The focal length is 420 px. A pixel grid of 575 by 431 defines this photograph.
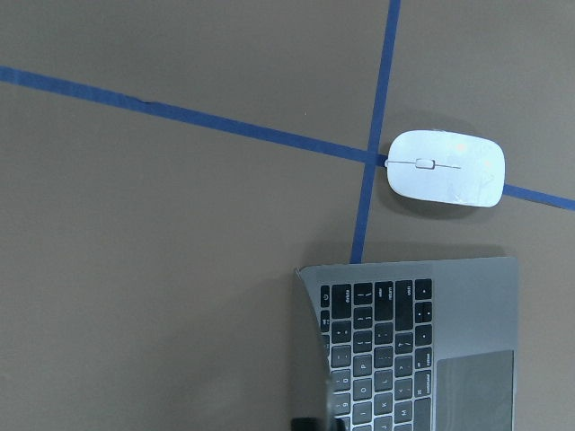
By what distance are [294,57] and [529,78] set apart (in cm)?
23.3

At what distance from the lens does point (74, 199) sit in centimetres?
28.4

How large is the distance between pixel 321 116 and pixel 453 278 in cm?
17.9

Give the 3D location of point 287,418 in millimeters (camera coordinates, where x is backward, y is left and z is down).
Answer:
(-330, 0, 160)

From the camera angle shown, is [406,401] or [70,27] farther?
[406,401]

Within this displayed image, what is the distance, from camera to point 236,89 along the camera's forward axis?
1.030 ft

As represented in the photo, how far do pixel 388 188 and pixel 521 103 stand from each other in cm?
16.2

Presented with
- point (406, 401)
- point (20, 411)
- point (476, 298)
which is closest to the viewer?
point (20, 411)

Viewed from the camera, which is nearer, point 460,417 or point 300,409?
point 300,409

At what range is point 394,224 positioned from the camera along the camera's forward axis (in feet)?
1.156

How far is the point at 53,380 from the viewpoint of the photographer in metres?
0.282

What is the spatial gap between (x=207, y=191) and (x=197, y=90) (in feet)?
0.245

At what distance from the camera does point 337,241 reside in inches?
13.39

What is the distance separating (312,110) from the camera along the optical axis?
0.332 metres

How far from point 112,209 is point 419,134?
0.800 ft

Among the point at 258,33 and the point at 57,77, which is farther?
the point at 258,33

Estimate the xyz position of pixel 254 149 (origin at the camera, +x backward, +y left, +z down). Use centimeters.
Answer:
(-31.9, 2.5, -5.2)

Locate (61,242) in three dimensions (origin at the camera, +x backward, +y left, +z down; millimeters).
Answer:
(-282, 153, 17)

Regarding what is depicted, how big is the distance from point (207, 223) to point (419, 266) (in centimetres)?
17.9

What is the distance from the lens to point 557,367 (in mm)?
405

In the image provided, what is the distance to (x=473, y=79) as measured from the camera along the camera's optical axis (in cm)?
37.3

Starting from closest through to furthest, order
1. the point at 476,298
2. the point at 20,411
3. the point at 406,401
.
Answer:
the point at 20,411, the point at 406,401, the point at 476,298

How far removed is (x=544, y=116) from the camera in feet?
1.306
